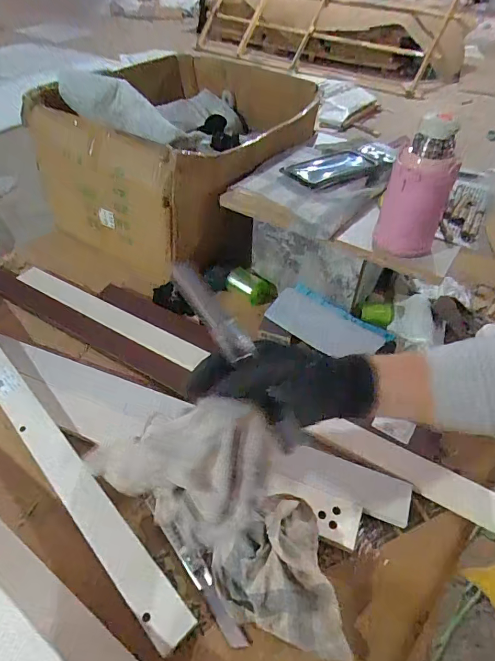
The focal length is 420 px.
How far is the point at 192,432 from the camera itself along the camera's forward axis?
368 mm

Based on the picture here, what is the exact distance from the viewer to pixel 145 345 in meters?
0.79

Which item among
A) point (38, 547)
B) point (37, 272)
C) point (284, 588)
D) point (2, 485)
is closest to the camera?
point (284, 588)

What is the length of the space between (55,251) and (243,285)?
478 millimetres

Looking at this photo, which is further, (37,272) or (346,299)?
(37,272)

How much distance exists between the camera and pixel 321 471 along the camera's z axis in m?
0.60

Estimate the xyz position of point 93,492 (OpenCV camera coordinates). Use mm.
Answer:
(-208, 219, 566)

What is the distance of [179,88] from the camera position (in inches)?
49.98

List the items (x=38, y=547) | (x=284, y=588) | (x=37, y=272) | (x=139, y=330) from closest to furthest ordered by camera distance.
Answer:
(x=284, y=588) < (x=38, y=547) < (x=139, y=330) < (x=37, y=272)

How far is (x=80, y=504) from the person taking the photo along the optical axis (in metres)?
0.55

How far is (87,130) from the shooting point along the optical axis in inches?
32.32

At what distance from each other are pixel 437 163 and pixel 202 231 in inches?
17.82

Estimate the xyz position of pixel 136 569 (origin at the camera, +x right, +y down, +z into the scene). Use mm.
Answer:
(-139, 299, 523)

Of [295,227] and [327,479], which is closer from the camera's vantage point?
[327,479]

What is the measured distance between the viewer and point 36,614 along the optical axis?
1.502 ft

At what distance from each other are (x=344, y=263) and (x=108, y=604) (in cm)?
63.0

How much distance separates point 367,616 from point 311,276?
0.55 meters

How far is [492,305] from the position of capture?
895 millimetres

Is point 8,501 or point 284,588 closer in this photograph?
point 284,588

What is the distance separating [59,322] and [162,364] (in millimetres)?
234

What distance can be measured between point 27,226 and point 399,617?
2341 millimetres

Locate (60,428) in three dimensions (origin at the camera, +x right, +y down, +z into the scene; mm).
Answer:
(-291, 152, 650)

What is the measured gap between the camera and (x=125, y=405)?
686 mm
